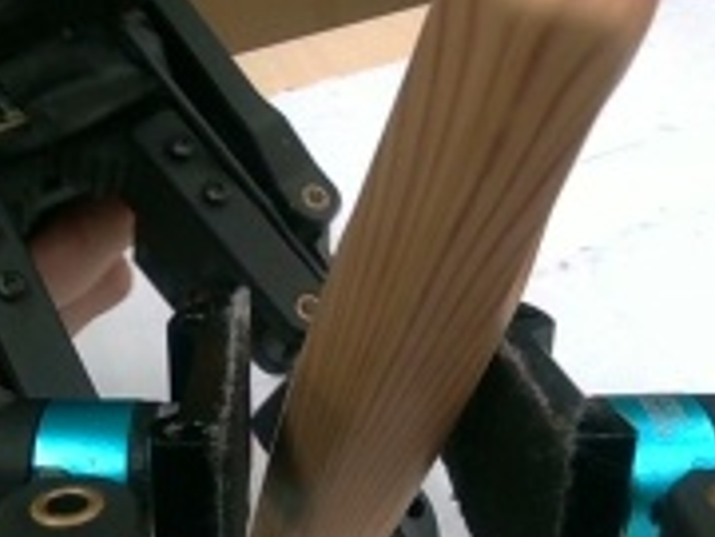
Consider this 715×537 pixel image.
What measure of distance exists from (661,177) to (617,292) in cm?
8.2

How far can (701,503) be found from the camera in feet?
0.223

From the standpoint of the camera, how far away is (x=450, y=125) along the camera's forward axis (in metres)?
0.068

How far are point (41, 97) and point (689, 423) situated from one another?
112 mm

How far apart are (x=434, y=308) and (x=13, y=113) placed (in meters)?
0.091

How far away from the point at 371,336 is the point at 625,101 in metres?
0.401

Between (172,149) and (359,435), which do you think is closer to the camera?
(359,435)

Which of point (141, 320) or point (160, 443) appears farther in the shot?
point (141, 320)

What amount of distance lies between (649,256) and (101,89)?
0.861ft

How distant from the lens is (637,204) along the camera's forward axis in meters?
0.384

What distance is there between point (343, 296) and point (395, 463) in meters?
0.020

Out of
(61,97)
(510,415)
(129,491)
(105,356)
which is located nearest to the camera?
(129,491)

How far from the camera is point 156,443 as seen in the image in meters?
0.069

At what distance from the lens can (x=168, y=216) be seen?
0.160 meters

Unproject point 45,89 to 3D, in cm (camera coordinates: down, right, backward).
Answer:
(-3.0, -5.2, -14.2)

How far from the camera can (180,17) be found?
16.0 cm

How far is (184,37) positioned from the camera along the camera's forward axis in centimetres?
15.9

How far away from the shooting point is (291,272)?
0.153 m

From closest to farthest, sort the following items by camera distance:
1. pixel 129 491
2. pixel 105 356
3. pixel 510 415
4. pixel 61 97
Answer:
pixel 129 491 → pixel 510 415 → pixel 61 97 → pixel 105 356

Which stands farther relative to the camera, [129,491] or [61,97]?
[61,97]

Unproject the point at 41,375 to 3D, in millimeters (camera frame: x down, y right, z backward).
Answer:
(16, -48, -125)

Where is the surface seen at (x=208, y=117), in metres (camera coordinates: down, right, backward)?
(-0.028, -0.028, -0.163)

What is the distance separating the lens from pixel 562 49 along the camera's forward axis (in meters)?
0.063
